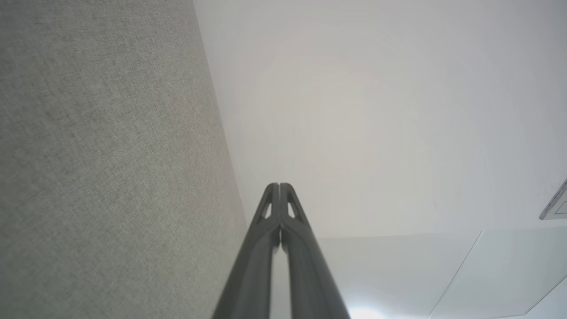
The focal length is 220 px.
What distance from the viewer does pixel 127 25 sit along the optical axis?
18.0cm

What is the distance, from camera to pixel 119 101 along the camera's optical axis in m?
0.169

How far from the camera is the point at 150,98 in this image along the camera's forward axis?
20.3 cm

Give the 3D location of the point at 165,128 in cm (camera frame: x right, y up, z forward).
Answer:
(-11.9, 2.6, 22.4)

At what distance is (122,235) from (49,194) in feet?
0.205

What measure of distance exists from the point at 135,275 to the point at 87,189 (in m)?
0.085

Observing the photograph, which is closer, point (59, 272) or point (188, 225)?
point (59, 272)

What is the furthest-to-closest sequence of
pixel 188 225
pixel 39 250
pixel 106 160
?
pixel 188 225, pixel 106 160, pixel 39 250

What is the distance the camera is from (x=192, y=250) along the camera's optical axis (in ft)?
0.842

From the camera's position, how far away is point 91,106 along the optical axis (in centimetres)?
14.6

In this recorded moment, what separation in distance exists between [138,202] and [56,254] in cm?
6.5

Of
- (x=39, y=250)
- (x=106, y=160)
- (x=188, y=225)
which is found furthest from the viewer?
(x=188, y=225)

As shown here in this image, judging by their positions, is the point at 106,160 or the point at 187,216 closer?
the point at 106,160

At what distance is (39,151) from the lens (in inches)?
4.51

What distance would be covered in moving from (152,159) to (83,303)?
115 mm

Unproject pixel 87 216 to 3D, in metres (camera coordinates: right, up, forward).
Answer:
(-0.128, -0.042, 0.141)

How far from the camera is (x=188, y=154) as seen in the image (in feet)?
0.862

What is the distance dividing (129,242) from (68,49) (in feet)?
0.473

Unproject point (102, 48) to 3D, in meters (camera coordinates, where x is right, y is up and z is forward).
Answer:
(-0.132, 0.078, 0.155)

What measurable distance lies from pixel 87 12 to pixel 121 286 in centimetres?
20.2

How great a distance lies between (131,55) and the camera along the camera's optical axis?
0.183 metres

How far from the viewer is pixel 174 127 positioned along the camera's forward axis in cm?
24.0

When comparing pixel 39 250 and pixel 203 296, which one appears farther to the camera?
pixel 203 296
